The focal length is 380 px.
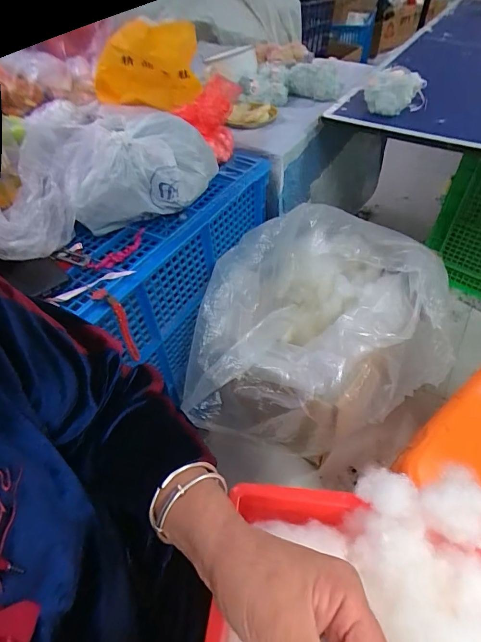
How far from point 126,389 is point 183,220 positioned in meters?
0.362

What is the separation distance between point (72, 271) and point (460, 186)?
110.0 centimetres

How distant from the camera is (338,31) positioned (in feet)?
4.731

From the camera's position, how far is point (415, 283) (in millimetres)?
763

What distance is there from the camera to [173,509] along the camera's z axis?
0.934 feet

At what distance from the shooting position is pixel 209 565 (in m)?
0.244

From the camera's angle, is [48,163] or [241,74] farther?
[241,74]

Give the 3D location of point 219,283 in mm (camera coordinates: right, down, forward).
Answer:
(-37, -65, 668)

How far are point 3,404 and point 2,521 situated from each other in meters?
0.073

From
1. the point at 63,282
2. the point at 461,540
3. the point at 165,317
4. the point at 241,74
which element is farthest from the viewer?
the point at 241,74

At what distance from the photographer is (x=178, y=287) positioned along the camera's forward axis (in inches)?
26.18

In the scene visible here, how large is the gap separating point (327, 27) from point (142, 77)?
0.928 meters

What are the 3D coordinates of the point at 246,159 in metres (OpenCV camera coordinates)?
(0.013, -0.315, 0.749)

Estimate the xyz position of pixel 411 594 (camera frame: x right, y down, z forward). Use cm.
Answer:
(12.5, 20.0, 28.2)

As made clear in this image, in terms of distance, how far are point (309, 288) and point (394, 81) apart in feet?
1.566

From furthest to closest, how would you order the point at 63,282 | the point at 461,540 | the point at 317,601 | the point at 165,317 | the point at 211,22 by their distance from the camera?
the point at 211,22, the point at 165,317, the point at 63,282, the point at 461,540, the point at 317,601

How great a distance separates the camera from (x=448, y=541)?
325 millimetres

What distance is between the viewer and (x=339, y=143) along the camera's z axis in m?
0.913

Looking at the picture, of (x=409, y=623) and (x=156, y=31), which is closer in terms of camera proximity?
(x=409, y=623)

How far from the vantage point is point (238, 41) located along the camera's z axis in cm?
121.3

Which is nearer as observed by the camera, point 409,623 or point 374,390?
point 409,623

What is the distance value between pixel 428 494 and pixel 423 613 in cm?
8.2

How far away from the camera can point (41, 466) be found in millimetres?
291
